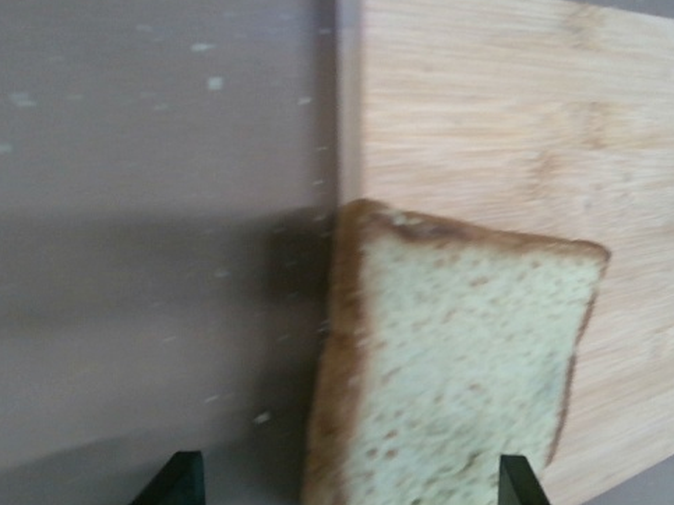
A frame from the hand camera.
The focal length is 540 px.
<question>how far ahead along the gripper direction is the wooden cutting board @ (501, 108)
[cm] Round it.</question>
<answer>Roughly 4 cm ahead of the tips.</answer>
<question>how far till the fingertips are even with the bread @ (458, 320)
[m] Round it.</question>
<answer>Around 0.03 m forward.</answer>
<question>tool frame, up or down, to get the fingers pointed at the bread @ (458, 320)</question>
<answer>To aim directly at the bread @ (458, 320), the end effector must shift, in its own frame, up.</answer>
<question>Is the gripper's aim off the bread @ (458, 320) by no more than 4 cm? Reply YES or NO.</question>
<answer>NO.</answer>
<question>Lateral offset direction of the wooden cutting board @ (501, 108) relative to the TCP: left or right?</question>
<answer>Looks like right.</answer>
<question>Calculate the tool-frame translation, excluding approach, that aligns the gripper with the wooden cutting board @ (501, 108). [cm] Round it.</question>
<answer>Move the gripper 5 cm right and 12 cm up.</answer>
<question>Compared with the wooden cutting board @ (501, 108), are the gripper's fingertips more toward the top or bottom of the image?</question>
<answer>The gripper's fingertips are nearer the bottom of the image than the wooden cutting board @ (501, 108).</answer>
